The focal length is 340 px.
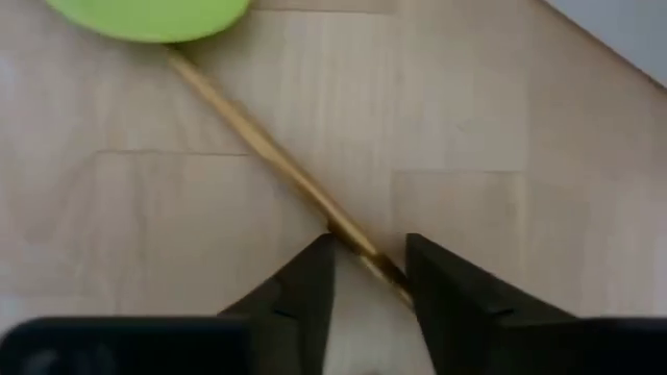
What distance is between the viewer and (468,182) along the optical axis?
103 mm

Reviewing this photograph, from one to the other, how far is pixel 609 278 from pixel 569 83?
0.211 ft

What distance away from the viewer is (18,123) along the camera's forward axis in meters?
0.091

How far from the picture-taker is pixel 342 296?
0.337 feet

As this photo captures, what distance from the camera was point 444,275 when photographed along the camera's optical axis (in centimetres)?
7.6

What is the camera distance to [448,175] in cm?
10.3

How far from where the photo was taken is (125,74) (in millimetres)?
96

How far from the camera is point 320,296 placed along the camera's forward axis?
7.7 centimetres

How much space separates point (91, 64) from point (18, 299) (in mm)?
68

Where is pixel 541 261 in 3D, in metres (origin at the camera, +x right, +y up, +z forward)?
(0.065, -0.023, 0.107)

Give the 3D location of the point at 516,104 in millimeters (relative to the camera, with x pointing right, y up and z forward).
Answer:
(56, 26, 104)

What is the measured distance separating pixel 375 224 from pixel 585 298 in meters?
0.073

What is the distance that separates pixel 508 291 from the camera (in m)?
0.067
